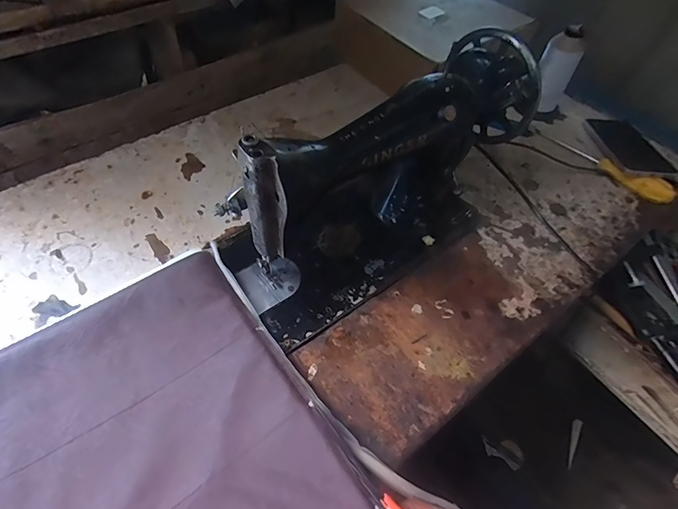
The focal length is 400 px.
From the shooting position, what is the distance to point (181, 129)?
24.77 inches

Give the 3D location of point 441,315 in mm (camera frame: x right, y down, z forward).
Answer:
(120, 72, 465)

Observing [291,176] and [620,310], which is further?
[620,310]

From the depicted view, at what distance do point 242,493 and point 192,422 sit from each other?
7.8cm

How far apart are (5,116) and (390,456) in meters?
0.703

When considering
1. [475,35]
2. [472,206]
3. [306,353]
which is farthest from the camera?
[472,206]

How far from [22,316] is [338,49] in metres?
0.650

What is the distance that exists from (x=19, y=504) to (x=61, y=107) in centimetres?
56.8

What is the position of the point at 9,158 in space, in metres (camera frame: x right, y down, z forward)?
(-0.490, -0.142, 0.583)

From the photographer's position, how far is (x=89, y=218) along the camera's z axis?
1.688 feet

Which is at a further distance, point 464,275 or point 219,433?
point 464,275

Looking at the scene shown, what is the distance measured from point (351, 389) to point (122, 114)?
1.912ft

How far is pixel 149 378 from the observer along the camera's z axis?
1.274ft

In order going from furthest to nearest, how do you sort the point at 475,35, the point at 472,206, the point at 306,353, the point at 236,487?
the point at 472,206, the point at 475,35, the point at 306,353, the point at 236,487

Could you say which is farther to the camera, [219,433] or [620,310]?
[620,310]

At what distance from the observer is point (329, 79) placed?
28.85 inches

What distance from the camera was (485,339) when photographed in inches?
17.66

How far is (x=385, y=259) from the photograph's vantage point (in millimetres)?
505

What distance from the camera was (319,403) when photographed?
1.229 ft

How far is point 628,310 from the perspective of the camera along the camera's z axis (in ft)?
1.923

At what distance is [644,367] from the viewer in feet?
1.743

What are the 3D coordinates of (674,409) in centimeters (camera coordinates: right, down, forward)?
(43.7, 20.3, 52.2)

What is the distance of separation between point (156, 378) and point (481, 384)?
1.088ft
